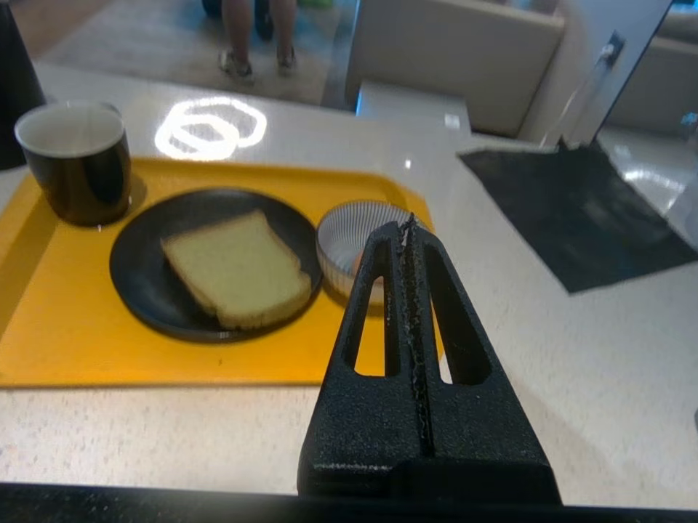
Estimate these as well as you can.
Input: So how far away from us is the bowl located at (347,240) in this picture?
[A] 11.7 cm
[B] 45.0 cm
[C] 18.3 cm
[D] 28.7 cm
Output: B
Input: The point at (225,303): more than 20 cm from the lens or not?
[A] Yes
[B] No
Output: A
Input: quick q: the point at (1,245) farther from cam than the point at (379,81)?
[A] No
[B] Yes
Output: A
